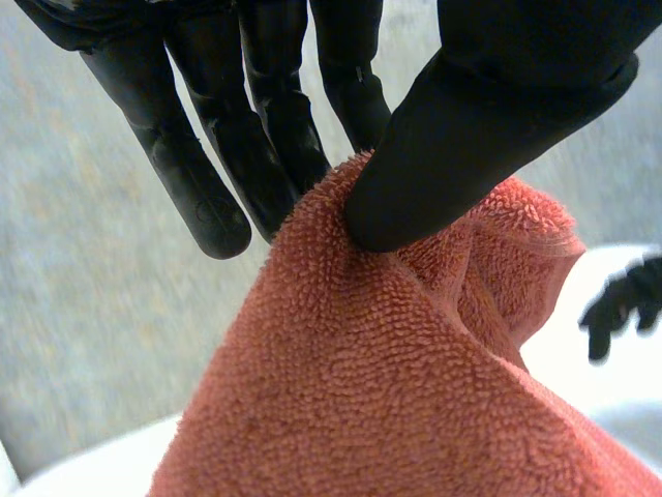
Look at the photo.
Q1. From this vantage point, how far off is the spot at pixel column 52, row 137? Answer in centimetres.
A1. The camera is 64.4 cm from the spot at pixel column 52, row 137.

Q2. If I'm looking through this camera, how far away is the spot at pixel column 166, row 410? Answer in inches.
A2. Estimated at 28.0 in.

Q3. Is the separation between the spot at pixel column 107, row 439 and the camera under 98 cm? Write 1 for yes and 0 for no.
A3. 1

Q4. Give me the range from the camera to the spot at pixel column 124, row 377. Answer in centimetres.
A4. 69.3 cm, roughly.

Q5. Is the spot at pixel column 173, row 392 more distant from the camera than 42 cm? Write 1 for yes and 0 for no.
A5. 1

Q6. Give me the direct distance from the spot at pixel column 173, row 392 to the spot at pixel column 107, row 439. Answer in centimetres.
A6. Best guess: 13.2 cm.

